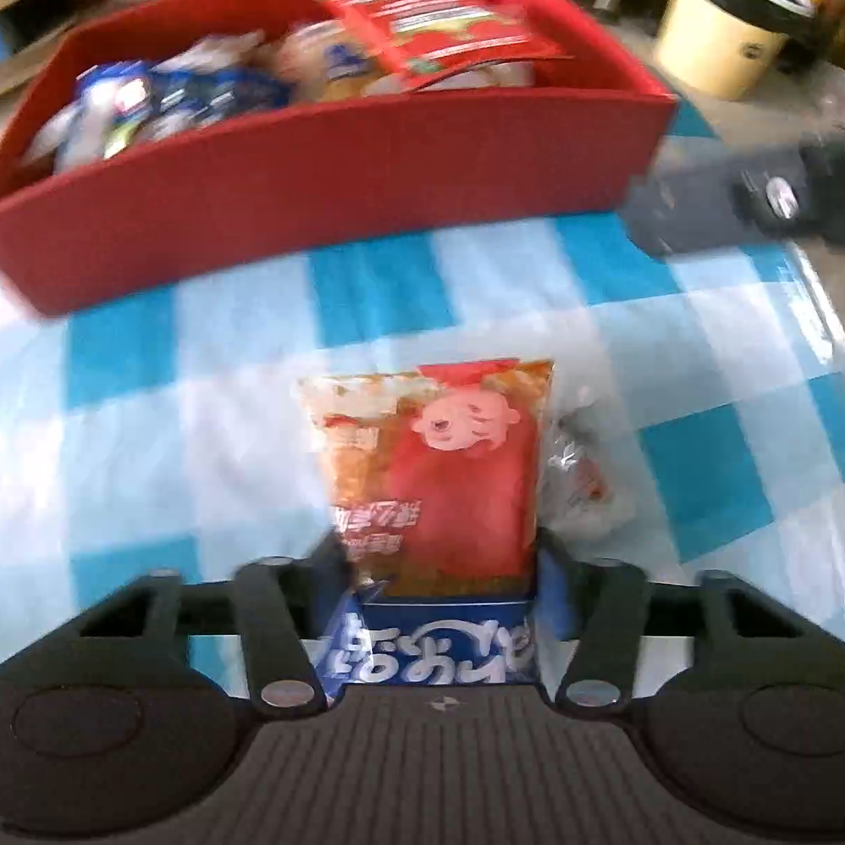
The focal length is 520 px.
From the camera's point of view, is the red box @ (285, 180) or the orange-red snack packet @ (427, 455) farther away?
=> The red box
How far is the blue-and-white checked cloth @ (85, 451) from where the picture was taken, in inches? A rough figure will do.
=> About 6 inches
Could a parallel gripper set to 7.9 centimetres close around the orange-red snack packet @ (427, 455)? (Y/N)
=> Y
